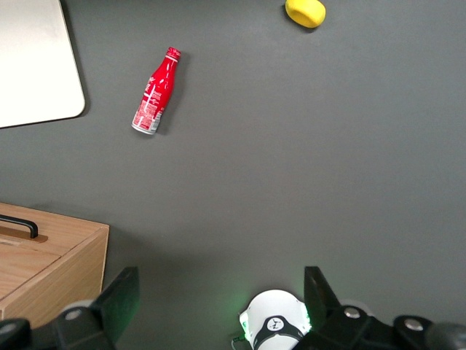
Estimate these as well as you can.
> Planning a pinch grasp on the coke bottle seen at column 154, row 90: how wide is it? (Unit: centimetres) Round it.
5 centimetres
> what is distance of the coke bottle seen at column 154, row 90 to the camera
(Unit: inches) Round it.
23 inches
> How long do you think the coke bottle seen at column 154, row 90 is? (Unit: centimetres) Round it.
19 centimetres
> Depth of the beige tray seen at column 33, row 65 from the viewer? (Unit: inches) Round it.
25 inches
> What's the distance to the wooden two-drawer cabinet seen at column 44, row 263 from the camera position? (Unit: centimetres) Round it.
51 centimetres
